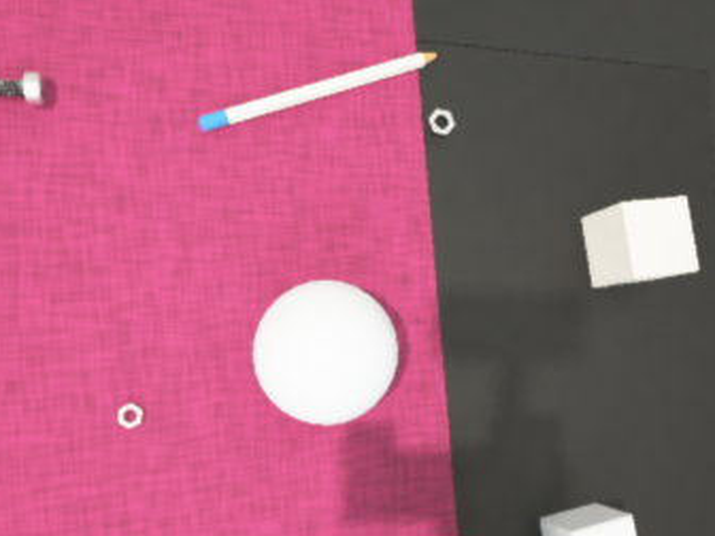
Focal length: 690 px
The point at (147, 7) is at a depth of 14 in.
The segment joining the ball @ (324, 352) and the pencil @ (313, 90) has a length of 6 in.
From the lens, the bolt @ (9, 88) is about 13 in away.
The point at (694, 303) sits 16 in from the camera.
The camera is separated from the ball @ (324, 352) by 11 in.
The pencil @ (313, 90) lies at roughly 14 in from the camera.
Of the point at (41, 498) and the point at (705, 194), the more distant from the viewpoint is the point at (705, 194).
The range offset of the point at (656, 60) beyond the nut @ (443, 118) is 39 in.
